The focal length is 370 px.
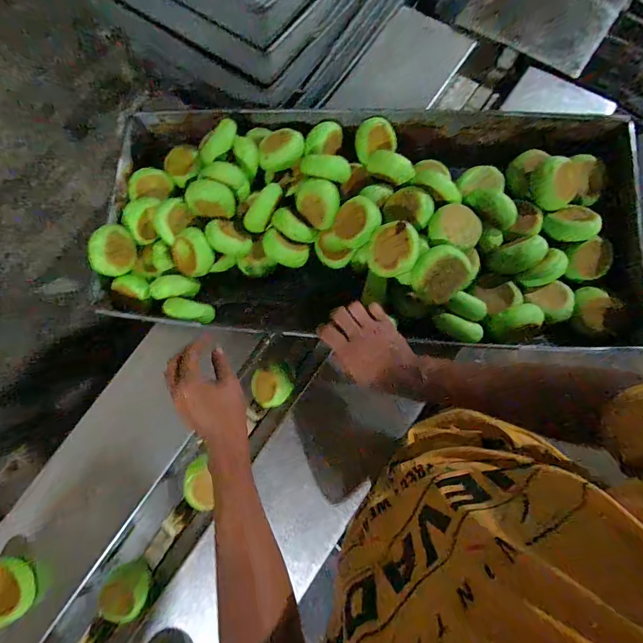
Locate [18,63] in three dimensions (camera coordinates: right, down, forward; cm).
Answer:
(-55.2, -47.2, 63.3)

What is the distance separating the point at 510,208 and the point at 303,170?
30.9cm

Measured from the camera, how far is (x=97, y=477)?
2.119 ft

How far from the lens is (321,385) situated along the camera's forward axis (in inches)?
23.72

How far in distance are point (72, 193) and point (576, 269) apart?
3.313 ft

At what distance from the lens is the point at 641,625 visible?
0.548 ft

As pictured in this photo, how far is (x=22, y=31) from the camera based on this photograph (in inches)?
23.90

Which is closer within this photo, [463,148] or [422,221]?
[422,221]

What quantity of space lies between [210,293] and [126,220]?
0.585ft

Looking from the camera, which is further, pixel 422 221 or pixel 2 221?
pixel 2 221

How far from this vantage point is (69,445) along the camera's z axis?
2.064ft

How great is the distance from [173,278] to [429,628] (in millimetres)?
519

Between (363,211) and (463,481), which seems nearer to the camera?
(463,481)

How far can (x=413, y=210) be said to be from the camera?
1.796 feet

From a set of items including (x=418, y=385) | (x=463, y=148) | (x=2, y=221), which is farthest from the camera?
(x=2, y=221)

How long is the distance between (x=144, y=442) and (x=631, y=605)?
70.7 centimetres

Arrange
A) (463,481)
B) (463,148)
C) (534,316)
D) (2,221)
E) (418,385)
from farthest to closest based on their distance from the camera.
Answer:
(2,221) → (463,148) → (534,316) → (418,385) → (463,481)

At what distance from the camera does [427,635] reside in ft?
0.800

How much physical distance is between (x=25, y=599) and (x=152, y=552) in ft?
0.587

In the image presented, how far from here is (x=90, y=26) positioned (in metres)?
0.650

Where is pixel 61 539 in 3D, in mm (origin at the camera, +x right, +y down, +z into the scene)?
(-418, 348, 601)

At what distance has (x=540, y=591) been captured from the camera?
0.207 meters

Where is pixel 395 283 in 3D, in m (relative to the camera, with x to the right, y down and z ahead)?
(0.112, -0.059, 0.557)
